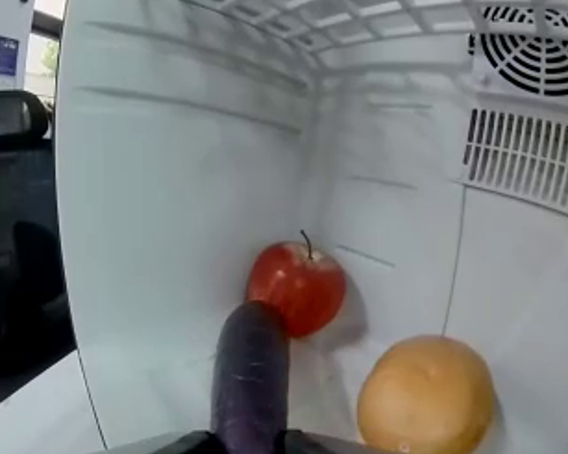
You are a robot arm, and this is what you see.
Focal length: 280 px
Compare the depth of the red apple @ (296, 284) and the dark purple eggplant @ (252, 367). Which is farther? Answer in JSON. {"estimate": "red apple"}
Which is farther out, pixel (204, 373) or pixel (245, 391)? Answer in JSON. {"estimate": "pixel (204, 373)"}
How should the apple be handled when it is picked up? It should be grasped gently around its sides to avoid bruising it.
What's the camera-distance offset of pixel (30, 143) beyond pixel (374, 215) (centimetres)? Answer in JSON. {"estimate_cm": 39.5}
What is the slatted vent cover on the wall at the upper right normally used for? Allowing air to circulate
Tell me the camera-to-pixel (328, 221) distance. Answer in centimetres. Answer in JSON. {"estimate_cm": 25.2}
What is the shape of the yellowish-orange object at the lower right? Roughly round
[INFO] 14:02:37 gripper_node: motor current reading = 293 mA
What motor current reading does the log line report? 293 mA
